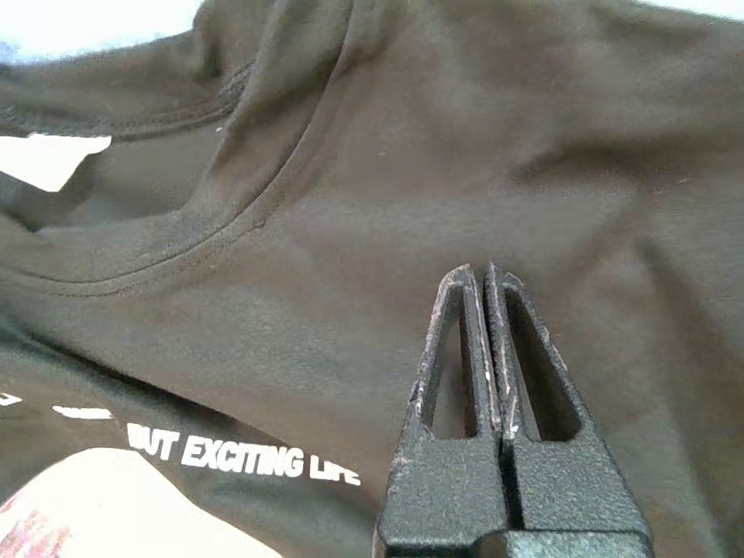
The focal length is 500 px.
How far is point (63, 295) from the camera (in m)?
0.16
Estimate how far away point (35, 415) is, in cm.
16.7
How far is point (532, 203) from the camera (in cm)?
13.0
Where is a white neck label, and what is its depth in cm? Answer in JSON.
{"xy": [37, 160], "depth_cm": 15.8}
